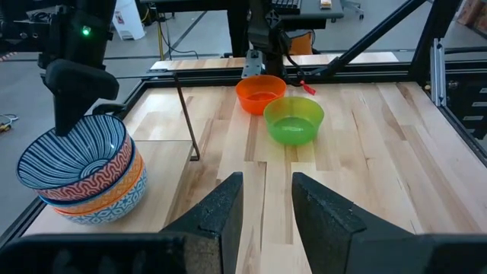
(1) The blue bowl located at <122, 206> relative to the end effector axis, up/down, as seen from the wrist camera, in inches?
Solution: Down by 5.1 inches.
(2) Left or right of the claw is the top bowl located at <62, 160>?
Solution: Left.
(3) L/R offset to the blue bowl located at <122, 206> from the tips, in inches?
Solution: Left by 6.6 inches.
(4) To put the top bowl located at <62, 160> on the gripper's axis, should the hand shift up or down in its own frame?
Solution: Down.
